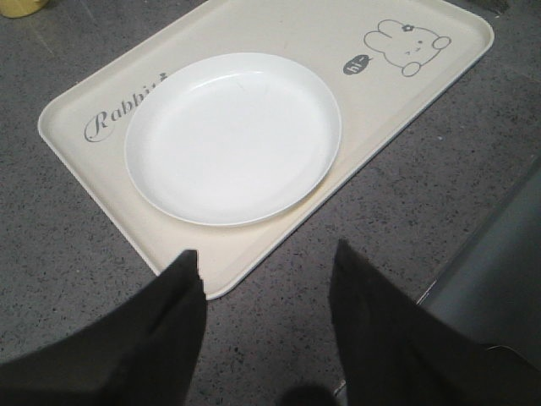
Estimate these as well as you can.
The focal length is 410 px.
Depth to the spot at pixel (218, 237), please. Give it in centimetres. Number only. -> 32.0
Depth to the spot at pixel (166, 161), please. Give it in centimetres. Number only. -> 36.3
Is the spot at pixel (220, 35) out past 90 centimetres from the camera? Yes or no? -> No.
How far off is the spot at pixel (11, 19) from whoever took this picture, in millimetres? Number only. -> 516
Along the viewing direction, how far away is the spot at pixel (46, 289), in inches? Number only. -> 12.4
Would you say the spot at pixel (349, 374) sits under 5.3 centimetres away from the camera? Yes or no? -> No.
